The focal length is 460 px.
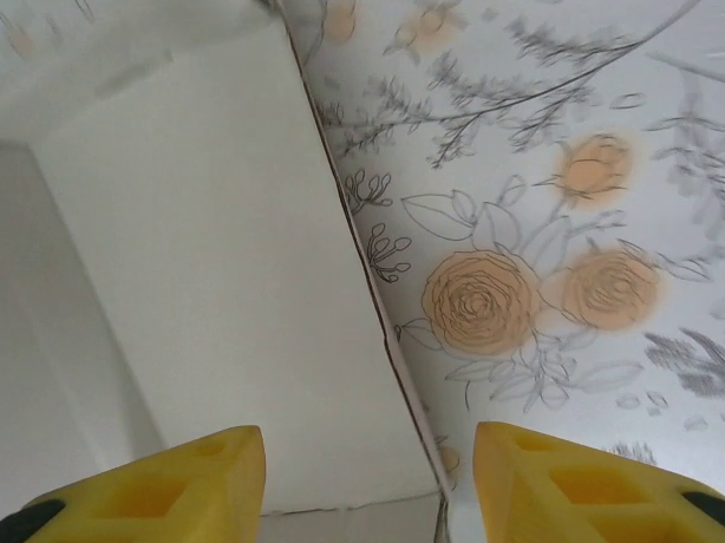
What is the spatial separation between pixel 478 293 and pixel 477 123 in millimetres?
56

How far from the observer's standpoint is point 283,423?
0.643ft

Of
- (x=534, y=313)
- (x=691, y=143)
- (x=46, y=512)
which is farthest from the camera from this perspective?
(x=534, y=313)

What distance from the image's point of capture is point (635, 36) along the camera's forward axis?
0.128 metres

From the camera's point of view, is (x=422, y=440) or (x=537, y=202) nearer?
(x=537, y=202)

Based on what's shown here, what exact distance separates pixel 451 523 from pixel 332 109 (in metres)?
0.167

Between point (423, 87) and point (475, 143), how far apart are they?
0.024m

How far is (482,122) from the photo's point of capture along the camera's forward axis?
0.145 m

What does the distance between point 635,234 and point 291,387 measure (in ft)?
0.451

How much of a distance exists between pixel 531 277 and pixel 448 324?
0.033 metres

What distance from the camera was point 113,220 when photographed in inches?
7.60

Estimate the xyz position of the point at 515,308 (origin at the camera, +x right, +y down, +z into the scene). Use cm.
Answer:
(5.2, 1.3, 15.7)

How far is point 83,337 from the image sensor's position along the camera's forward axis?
0.659ft

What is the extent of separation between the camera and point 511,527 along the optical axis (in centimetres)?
7.2

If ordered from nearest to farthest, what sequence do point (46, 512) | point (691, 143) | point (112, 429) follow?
point (46, 512) → point (691, 143) → point (112, 429)

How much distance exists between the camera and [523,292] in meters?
0.155

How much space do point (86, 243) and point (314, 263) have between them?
107 millimetres

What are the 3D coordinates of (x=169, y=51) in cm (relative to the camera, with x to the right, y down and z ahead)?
(-7.1, -8.1, 16.7)

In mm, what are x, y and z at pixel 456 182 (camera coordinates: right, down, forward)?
(31, -29, 152)

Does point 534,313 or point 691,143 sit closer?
point 691,143

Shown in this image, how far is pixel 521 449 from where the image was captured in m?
0.077

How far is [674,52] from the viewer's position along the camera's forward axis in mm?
127
